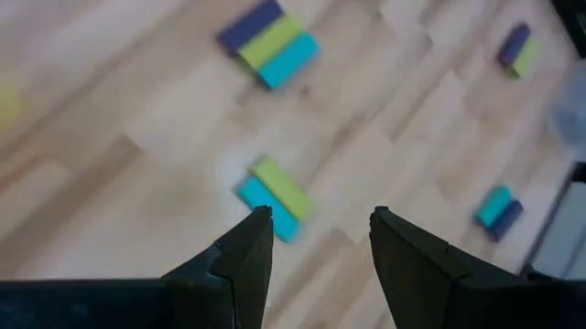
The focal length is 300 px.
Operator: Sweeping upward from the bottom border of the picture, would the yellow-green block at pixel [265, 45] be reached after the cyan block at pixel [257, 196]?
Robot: yes
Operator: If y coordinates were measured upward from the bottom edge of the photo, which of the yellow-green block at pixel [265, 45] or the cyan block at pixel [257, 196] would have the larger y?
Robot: the yellow-green block
